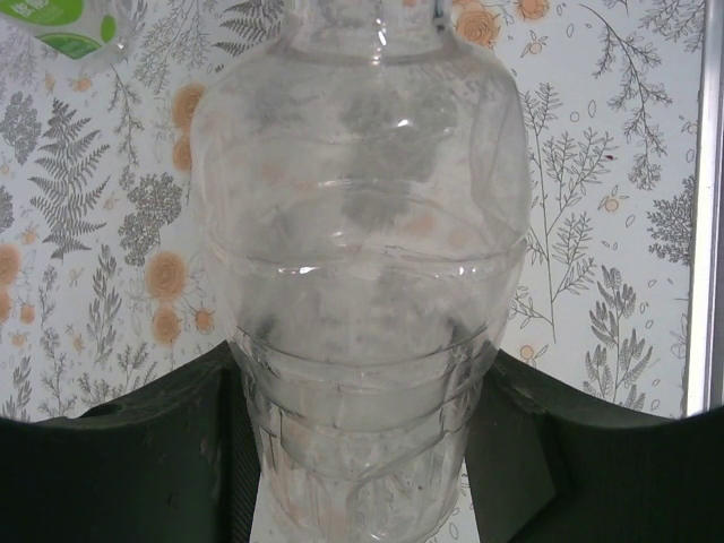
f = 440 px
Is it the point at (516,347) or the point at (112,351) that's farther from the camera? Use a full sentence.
Of the point at (516,347) and the point at (112,351), the one sitting further away is the point at (112,351).
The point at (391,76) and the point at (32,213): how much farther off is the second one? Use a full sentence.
Taking the point at (391,76) as the reference, the point at (32,213) is farther away by 13.1 cm.
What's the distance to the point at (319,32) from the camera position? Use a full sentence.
The range from the camera to the point at (319,32) is 31.4 cm.
